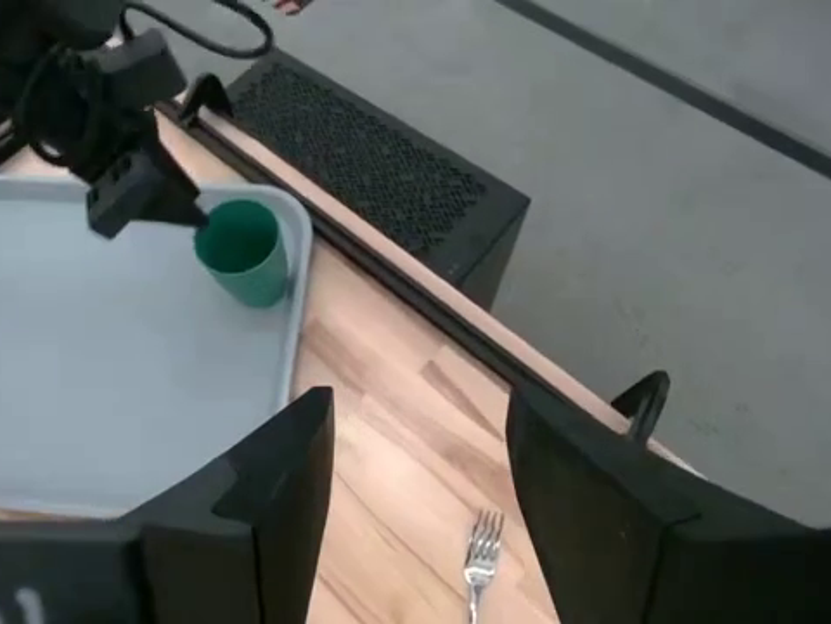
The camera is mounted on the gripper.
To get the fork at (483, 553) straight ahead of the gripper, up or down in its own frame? Down
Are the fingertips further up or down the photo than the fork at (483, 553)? Up
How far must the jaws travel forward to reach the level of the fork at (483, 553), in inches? Roughly 11.3 in
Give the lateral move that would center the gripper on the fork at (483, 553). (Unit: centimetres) 9.1 cm right
